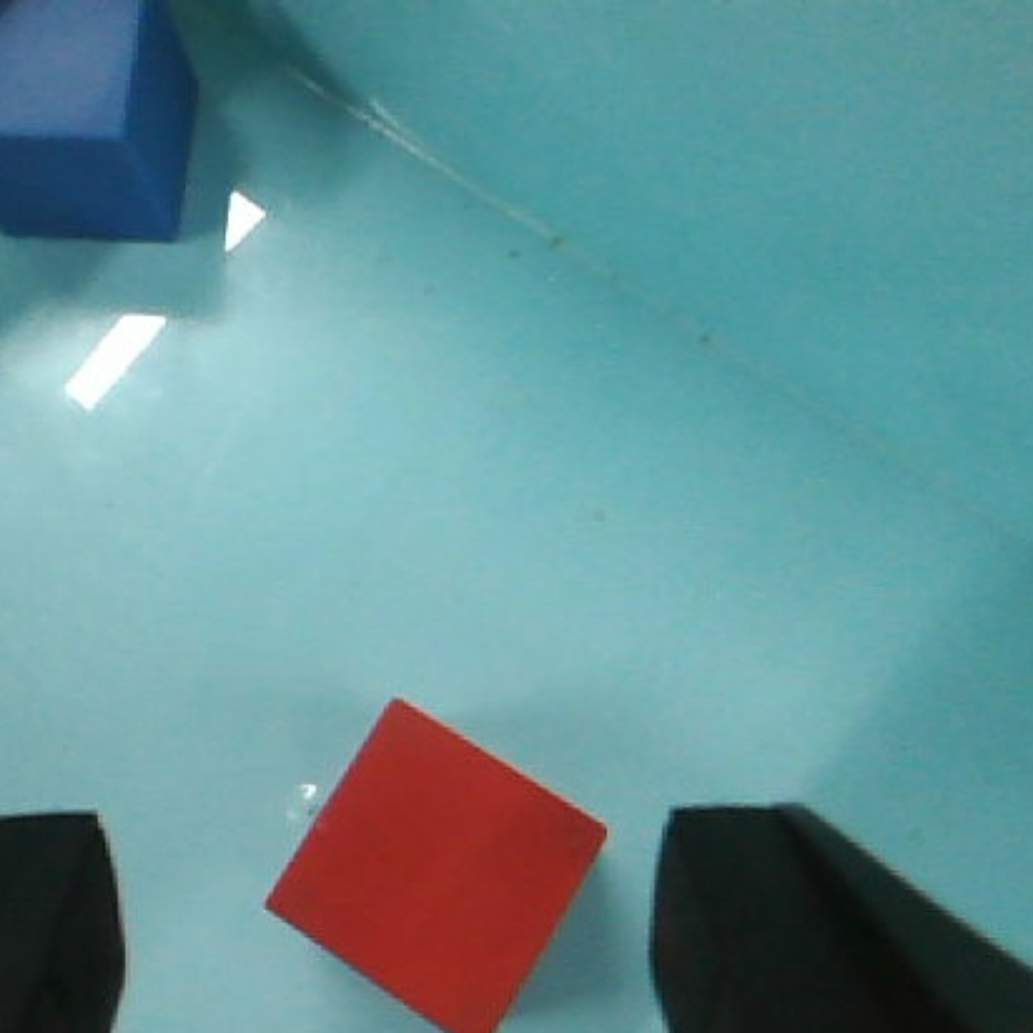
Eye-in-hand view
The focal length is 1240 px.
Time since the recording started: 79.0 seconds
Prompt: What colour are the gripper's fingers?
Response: The gripper's fingers are black.

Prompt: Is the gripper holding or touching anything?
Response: No, nothing.

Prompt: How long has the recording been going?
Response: The recording has been going for 79.0 seconds.

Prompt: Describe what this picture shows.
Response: A red cube sits between two dark gripper fingers on a shiny light blue-green surface, with a blue block in the top left corner.

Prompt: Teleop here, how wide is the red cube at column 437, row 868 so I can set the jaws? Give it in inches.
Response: about 1.4 in

